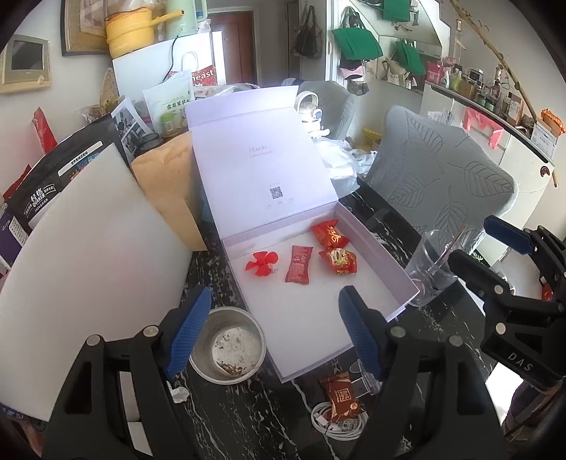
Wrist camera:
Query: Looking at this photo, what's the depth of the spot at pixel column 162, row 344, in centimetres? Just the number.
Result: 6.5
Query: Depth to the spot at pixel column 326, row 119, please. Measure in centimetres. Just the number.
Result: 66.5
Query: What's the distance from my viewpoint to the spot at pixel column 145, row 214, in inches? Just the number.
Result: 11.1
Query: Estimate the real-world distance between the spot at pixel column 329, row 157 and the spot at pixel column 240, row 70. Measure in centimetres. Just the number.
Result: 386.9
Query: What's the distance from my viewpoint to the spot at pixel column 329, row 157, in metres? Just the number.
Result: 0.413
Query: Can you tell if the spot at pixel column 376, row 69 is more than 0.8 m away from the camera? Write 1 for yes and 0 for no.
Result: 1
